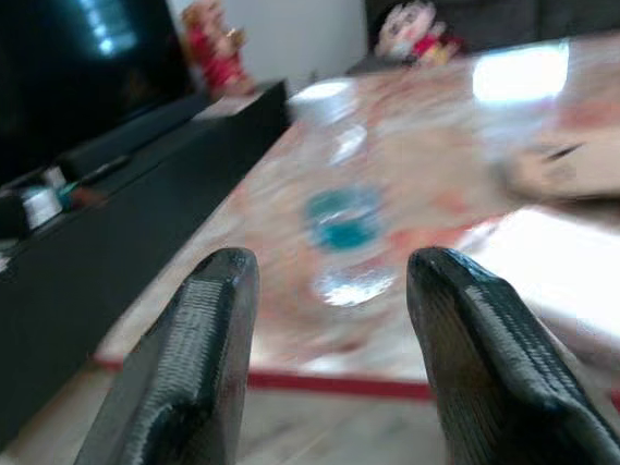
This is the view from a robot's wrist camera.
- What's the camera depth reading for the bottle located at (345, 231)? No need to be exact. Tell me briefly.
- That's 10 in.
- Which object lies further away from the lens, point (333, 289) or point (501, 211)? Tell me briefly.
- Point (501, 211) is further.
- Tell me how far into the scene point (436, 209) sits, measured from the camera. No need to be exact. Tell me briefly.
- Maybe 15 in.
